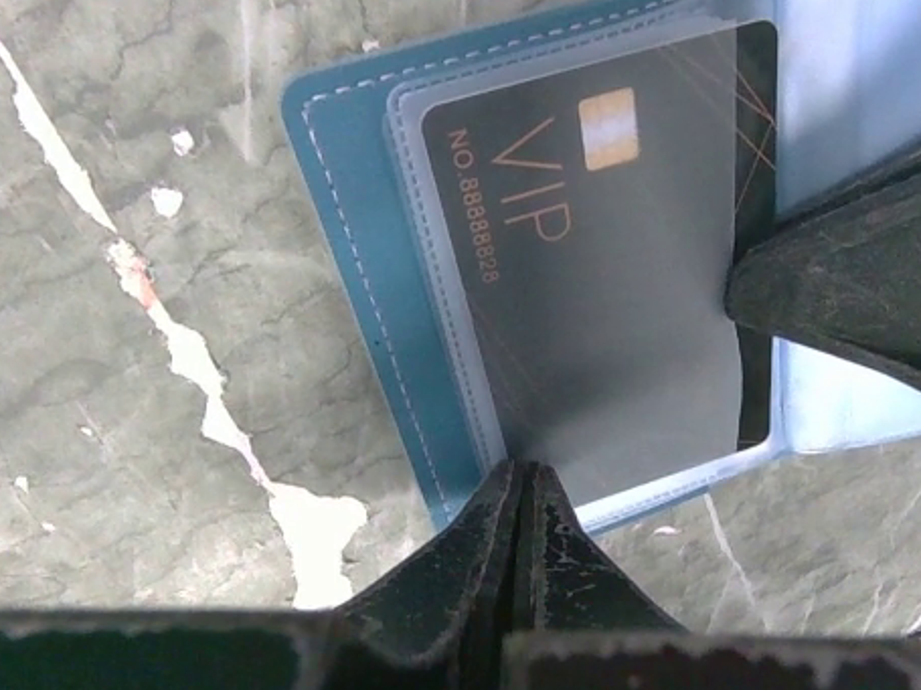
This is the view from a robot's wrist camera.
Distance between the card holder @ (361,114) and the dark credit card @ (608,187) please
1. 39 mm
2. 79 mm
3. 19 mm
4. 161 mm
1.
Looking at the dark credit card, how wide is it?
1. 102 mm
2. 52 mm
2.
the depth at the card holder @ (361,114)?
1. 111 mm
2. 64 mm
1.
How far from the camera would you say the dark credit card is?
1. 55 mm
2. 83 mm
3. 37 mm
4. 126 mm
4.
